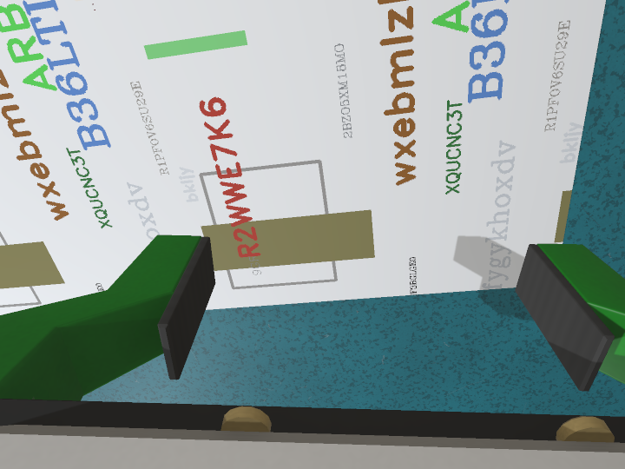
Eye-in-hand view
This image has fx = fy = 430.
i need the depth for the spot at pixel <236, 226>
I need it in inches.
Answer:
7.6 inches
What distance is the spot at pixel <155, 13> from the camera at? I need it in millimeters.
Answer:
150 millimeters
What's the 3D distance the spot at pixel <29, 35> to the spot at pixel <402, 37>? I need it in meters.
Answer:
0.136 meters
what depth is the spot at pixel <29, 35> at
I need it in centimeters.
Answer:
15.6 centimeters
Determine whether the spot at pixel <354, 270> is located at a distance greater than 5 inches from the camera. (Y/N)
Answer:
Y
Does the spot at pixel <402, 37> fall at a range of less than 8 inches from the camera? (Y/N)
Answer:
Y
